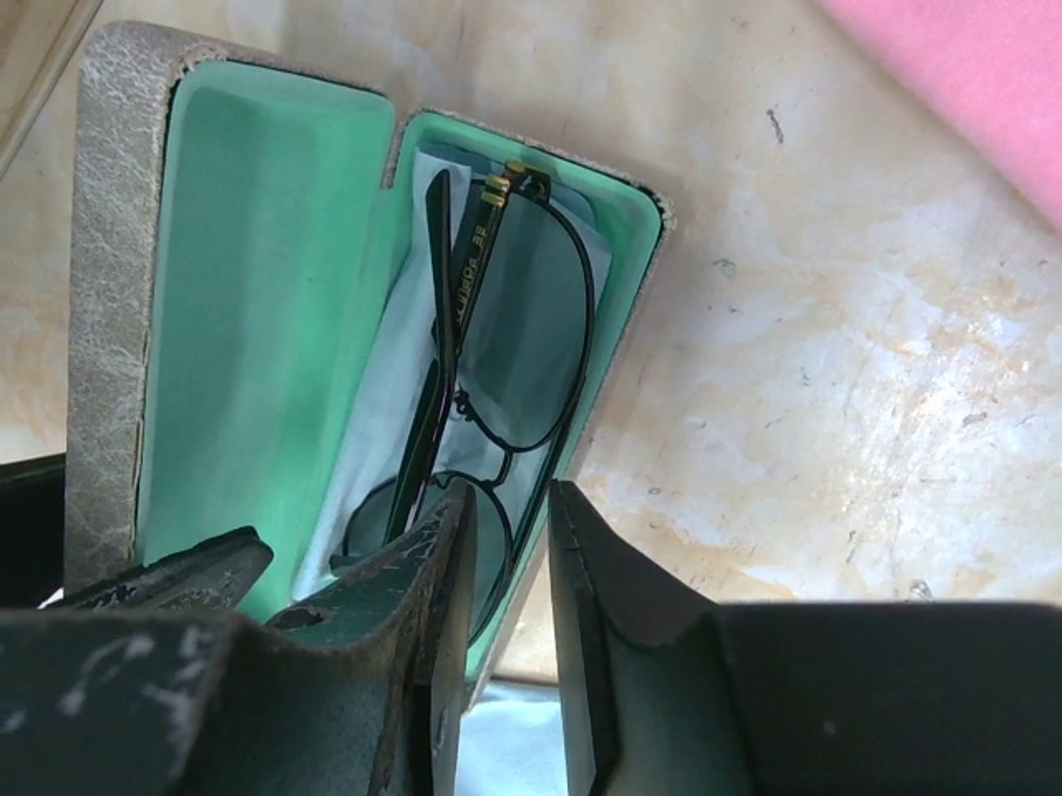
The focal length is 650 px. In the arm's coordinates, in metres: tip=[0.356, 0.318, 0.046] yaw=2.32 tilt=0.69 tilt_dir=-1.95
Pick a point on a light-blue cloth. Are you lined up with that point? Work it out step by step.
Light-blue cloth: pixel (510, 753)
Going straight down, the gripper lands at: (531, 473)
Error right in the picture ≈ -0.012 m
Error up in the picture ≈ -0.102 m
Picture right, in the arm's axes = (cos(yaw), sin(yaw)) = (cos(2.32), sin(2.32)) = (-0.681, 0.732)
Picture up, in the arm's axes = (-sin(yaw), cos(yaw)) = (-0.732, -0.681)
Move = error right · picture right + error up · picture up = -0.012 · (-0.681, 0.732) + (-0.102) · (-0.732, -0.681) = (0.083, 0.061) m
Goal = tip + move = (0.356, 0.318) + (0.083, 0.061) = (0.439, 0.379) m
Length of the move = √(0.083² + 0.061²) = 0.103 m
Lined up (within 0.02 m)? 0.103 ≥ 0.02, so no
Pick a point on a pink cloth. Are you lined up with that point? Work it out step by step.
Pink cloth: pixel (983, 58)
Going straight down, the gripper lands at: (531, 473)
Error right in the picture ≈ 0.081 m
Error up in the picture ≈ 0.087 m
Picture right, in the arm's axes = (cos(yaw), sin(yaw)) = (cos(2.32), sin(2.32)) = (-0.681, 0.732)
Picture up, in the arm's axes = (-sin(yaw), cos(yaw)) = (-0.732, -0.681)
Move = error right · picture right + error up · picture up = 0.081 · (-0.681, 0.732) + 0.087 · (-0.732, -0.681) = (-0.119, 0.000) m
Goal = tip + move = (0.356, 0.318) + (-0.119, 0.000) = (0.237, 0.318) m
Length of the move = √((-0.119)² + 0.000²) = 0.119 m
Lined up (within 0.02 m)? 0.119 ≥ 0.02, so no
